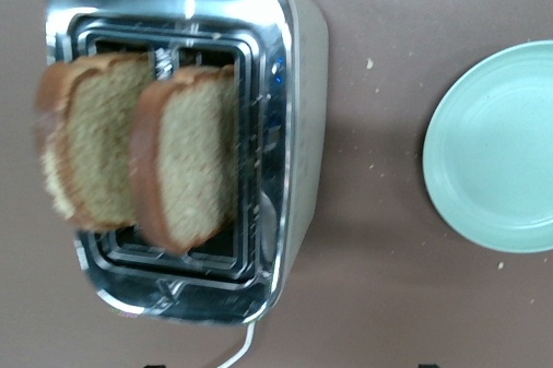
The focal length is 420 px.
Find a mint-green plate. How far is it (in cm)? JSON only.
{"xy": [539, 138], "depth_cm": 40.4}
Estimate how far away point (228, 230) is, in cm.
29.9
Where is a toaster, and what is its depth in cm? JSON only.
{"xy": [213, 6], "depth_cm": 23.2}
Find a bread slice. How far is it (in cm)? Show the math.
Location: (181, 137)
Endpoints: (181, 67), (185, 251)
Span in pixels = sqrt((185 - 181)**2 + (251 - 67)**2) = 184 px
Real span ~ 10.8 cm
Distance = focal length * real span / span in pixels = 420 * 10.8 / 184 = 24.7 cm
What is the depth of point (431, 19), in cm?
38.7
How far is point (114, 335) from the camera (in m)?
0.569
